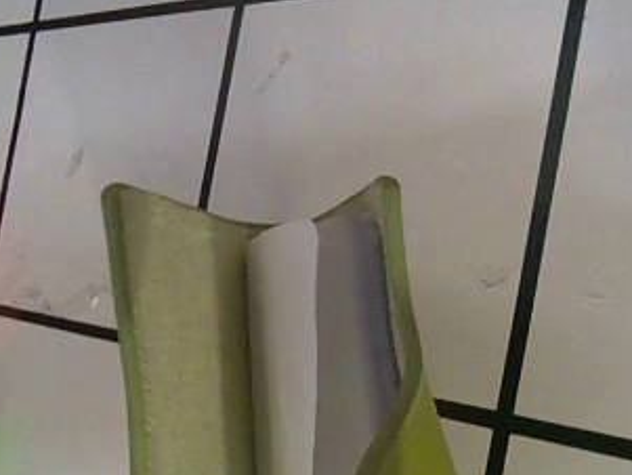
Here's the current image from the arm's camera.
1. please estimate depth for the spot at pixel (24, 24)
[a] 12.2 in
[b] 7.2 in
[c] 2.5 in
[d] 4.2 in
[a] 12.2 in
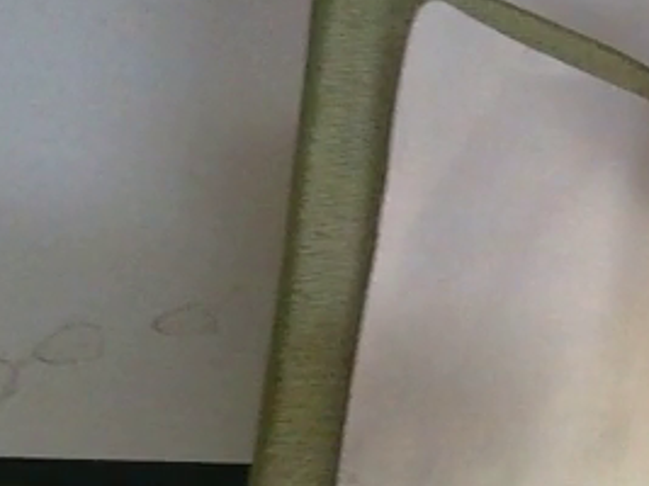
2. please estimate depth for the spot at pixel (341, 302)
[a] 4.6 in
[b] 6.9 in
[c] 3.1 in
[a] 4.6 in
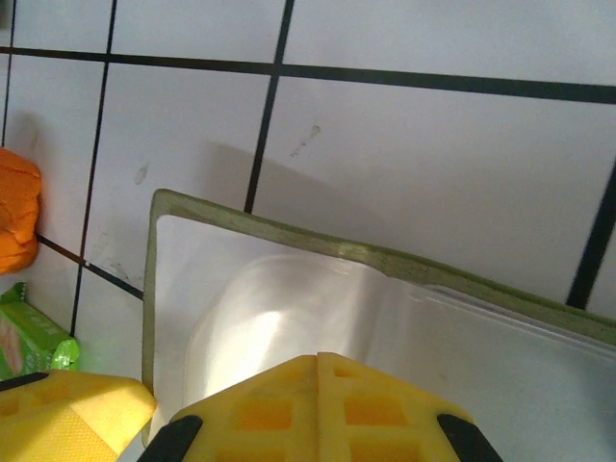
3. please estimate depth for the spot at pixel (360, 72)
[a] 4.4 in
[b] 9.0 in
[a] 4.4 in
